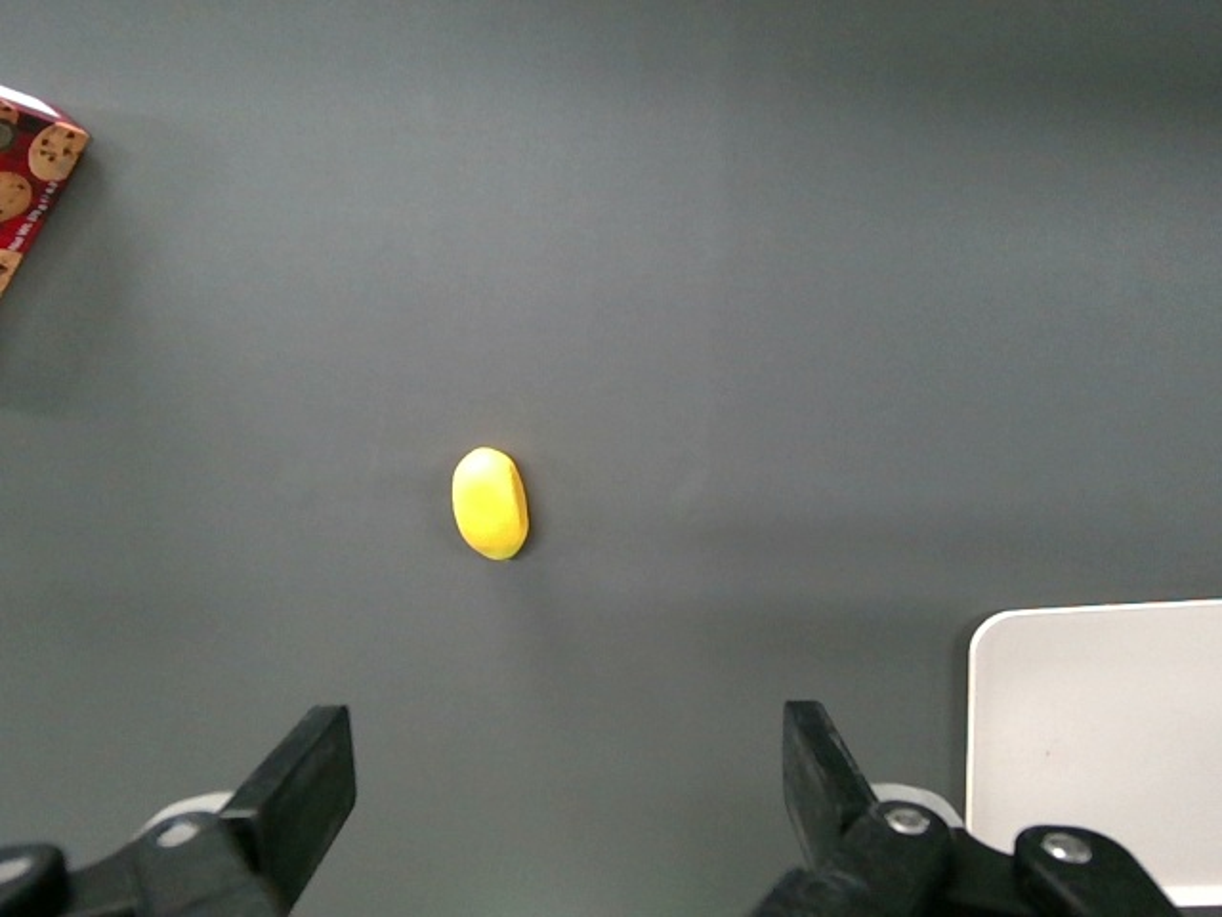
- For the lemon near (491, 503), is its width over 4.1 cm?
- yes
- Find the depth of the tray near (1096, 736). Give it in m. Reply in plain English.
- The camera sees the tray near (1096, 736) at a depth of 0.595 m.
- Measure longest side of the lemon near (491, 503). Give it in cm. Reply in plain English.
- Lengthwise, the lemon near (491, 503) comes in at around 8.2 cm.
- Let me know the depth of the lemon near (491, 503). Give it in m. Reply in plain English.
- From the lens, the lemon near (491, 503) is about 0.529 m away.
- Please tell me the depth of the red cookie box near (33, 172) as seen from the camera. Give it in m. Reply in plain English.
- The red cookie box near (33, 172) sits 0.512 m from the camera.
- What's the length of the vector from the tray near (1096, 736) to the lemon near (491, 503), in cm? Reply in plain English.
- The vector from the tray near (1096, 736) to the lemon near (491, 503) has a length of 51.9 cm.
